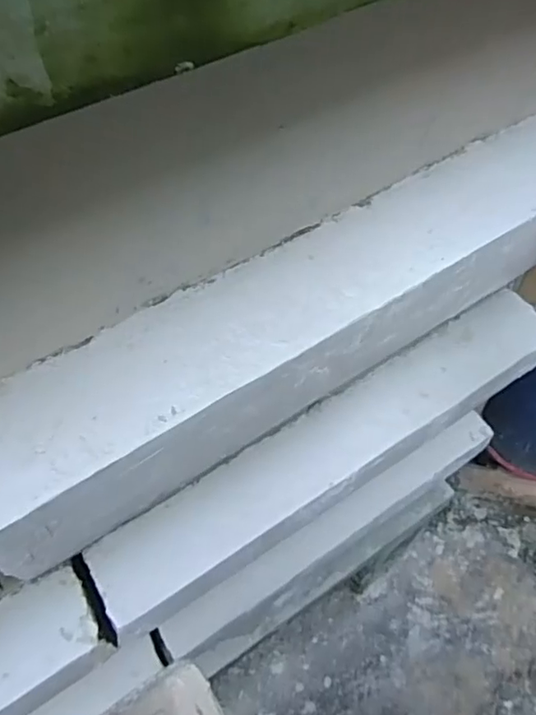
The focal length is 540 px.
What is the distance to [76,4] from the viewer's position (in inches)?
4.88

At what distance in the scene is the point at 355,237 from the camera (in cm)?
39.0

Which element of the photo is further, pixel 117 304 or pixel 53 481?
pixel 117 304

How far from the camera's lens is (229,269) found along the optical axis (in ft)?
1.24

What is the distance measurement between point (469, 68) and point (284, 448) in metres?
0.40

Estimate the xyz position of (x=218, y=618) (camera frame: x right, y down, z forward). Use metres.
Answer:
(-0.071, 0.368, 0.785)

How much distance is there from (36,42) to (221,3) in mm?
50

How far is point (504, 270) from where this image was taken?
0.44m

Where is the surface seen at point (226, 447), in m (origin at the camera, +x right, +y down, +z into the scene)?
(-0.028, 0.061, 0.375)

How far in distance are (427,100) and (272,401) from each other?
24.4 cm

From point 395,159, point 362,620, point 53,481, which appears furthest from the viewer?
point 362,620

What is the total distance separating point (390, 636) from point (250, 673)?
1.229 feet

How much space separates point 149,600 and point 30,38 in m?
0.52

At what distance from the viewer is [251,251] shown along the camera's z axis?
0.38 meters

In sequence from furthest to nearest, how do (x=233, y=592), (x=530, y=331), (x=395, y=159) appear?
(x=233, y=592), (x=530, y=331), (x=395, y=159)

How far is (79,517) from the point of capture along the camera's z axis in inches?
12.73

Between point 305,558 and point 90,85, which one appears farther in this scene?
point 305,558

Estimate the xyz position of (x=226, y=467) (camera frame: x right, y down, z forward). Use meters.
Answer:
(-0.045, 0.119, 0.596)

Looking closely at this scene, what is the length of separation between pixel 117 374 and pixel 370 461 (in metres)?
0.35

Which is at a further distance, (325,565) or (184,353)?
(325,565)

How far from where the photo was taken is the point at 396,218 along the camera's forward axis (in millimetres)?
397

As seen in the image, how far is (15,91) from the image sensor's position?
13.0 centimetres

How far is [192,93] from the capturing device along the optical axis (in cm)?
29.6
